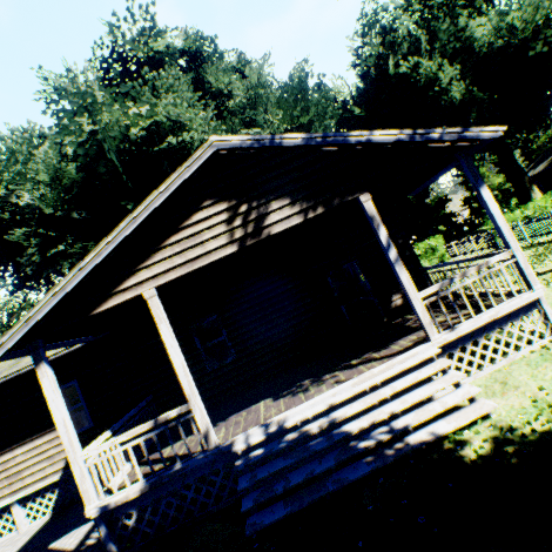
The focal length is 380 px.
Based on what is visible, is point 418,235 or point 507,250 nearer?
point 507,250

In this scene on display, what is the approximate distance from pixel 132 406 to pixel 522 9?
128 feet

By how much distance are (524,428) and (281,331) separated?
7902mm

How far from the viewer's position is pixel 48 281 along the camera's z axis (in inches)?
1094

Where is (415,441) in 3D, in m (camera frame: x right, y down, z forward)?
(2.28, 2.69, 6.42)

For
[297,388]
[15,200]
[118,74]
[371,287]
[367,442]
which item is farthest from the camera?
[118,74]

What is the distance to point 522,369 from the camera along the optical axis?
7.49 metres

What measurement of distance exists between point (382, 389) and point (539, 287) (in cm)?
409

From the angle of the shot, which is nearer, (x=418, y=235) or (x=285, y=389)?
(x=285, y=389)

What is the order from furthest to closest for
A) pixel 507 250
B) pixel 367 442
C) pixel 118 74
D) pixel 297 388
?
pixel 118 74 > pixel 297 388 > pixel 507 250 > pixel 367 442

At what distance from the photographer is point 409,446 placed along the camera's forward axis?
6.33 meters

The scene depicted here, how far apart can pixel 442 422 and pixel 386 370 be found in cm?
142

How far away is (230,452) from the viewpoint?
25.5ft

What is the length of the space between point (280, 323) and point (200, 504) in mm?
5827

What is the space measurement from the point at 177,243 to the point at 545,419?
6.94 m

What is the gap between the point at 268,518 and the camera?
20.4ft

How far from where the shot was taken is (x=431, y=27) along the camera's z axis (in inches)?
1223

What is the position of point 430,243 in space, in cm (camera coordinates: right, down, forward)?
(1224, -265, 2979)

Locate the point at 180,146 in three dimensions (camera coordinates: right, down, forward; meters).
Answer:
(-5.36, -7.29, 20.46)

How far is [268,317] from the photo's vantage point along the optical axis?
1283 centimetres

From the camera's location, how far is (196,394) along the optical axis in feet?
25.4

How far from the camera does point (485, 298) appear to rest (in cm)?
967
